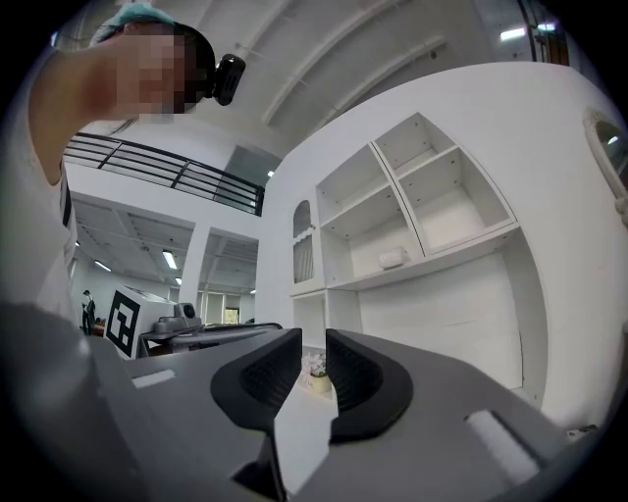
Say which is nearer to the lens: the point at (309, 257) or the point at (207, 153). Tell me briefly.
It's the point at (309, 257).
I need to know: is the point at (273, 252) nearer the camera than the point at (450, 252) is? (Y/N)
N
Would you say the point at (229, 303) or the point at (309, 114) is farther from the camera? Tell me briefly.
It would be the point at (229, 303).
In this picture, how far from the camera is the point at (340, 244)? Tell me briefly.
Roughly 0.83m from the viewpoint.
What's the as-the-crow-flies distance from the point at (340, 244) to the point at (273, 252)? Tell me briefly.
About 1.12m, straight-line.
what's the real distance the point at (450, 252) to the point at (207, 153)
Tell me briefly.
Approximately 4.02m.
